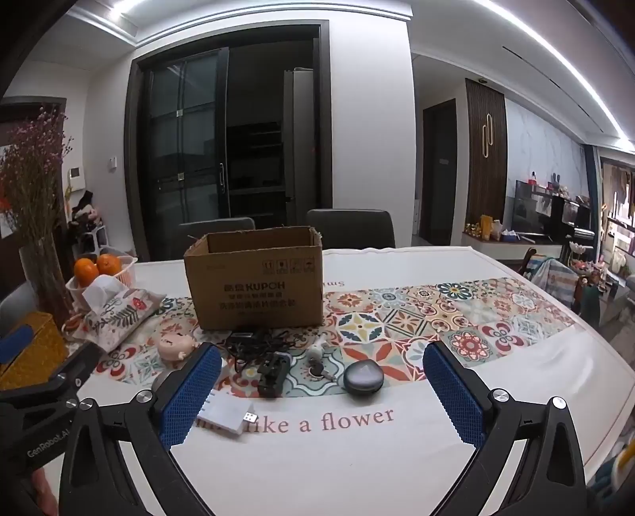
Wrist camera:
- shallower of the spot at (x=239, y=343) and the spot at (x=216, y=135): The spot at (x=239, y=343).
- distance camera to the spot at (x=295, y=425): 9.8 inches.
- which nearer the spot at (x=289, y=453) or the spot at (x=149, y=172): The spot at (x=289, y=453).
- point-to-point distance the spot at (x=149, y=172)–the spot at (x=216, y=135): 24.4 inches.
